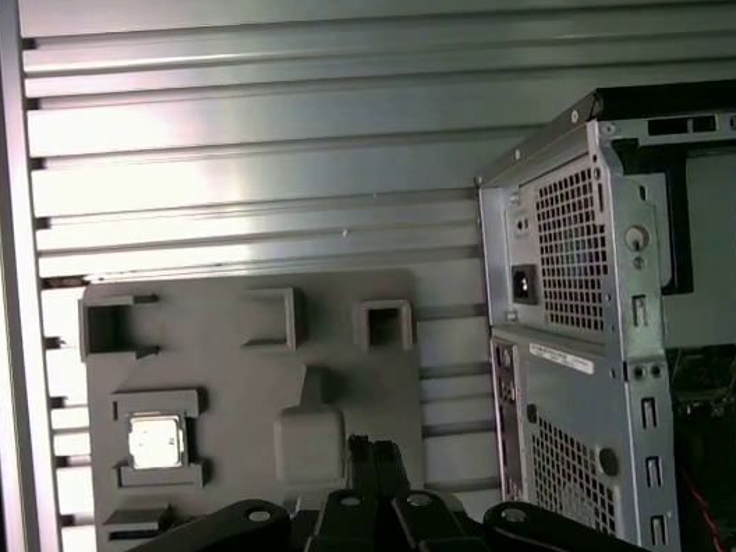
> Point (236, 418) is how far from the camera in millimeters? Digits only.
358
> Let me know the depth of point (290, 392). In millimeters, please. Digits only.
360
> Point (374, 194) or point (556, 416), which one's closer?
point (556, 416)
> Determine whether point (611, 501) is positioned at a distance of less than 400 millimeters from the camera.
yes
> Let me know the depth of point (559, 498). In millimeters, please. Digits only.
274
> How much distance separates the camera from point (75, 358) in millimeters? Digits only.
358
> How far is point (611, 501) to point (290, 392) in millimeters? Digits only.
203
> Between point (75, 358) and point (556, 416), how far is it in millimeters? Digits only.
300
